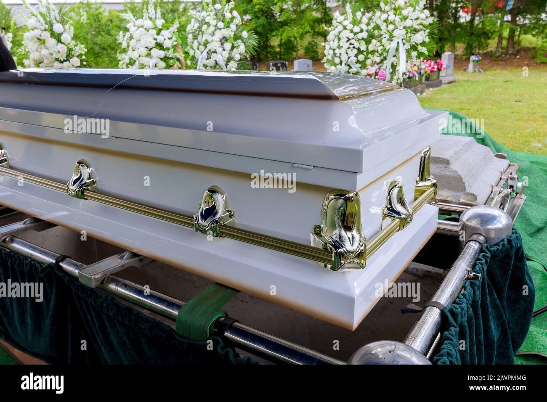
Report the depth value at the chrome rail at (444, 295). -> Roughly 1.98 m.
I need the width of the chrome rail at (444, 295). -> Roughly 0.06 m.
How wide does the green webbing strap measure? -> Roughly 0.10 m.
